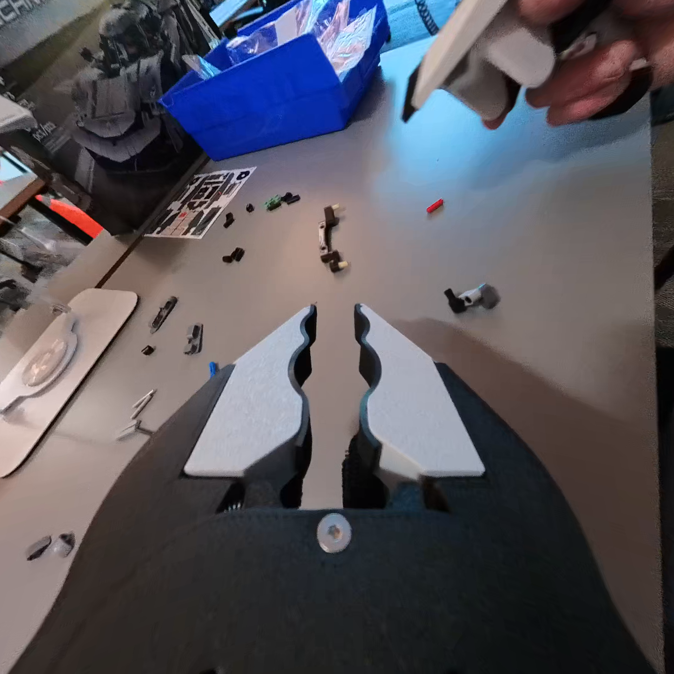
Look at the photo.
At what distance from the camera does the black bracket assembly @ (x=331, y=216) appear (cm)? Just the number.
28.1
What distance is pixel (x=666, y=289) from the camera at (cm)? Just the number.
82.6
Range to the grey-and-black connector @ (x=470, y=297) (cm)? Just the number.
17.8
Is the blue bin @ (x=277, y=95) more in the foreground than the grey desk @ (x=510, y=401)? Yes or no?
no
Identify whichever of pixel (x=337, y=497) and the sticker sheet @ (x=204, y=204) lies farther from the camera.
sticker sheet @ (x=204, y=204)
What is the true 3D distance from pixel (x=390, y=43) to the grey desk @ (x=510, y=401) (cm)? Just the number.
346.1
